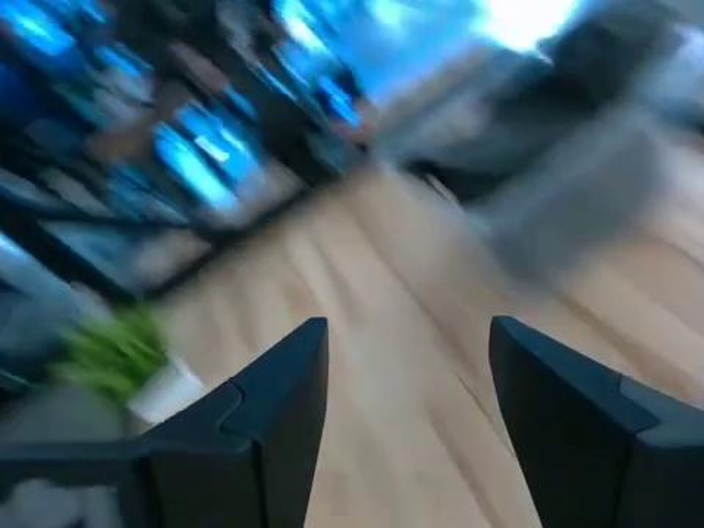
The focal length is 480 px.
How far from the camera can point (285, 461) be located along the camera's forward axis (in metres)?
0.072

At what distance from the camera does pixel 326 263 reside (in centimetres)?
66.1

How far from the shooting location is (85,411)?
684 mm

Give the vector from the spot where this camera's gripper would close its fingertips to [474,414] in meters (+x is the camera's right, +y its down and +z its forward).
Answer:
(0.092, 0.114, 0.306)

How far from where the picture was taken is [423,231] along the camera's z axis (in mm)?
610

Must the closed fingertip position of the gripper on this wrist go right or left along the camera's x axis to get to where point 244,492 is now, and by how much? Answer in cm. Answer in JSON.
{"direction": "left", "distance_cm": 2.8}

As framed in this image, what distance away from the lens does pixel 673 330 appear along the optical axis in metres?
0.380

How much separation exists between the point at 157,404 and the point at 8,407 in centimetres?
42.8

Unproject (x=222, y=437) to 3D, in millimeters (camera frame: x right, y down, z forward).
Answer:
(-16, 21, 60)

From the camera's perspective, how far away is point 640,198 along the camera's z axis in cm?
44.1

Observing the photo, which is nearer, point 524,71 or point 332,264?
point 524,71

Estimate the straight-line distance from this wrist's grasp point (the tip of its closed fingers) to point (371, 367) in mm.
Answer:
406

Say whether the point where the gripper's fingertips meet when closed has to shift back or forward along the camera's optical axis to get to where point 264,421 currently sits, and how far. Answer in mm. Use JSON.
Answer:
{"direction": "back", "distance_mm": 45}

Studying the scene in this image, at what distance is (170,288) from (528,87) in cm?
63.4

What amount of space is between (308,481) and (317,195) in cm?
71.5

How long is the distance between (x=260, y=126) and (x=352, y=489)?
0.497 meters

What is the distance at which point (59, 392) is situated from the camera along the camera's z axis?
2.475 feet

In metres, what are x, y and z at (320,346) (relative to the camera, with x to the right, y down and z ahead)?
(-0.006, 0.016, 0.092)

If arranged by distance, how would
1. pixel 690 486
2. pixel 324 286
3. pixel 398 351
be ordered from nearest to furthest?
pixel 690 486, pixel 398 351, pixel 324 286

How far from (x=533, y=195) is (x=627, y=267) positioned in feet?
0.526

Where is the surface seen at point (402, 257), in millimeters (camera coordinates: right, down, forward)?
(64, -8, 597)

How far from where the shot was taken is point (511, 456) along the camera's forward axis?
37.6 centimetres

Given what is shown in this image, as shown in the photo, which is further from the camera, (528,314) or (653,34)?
(528,314)

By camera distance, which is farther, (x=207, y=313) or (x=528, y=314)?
(x=207, y=313)

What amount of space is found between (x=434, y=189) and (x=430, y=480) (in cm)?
24.3

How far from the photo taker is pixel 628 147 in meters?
0.390

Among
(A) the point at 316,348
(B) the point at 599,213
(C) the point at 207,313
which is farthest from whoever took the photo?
(C) the point at 207,313
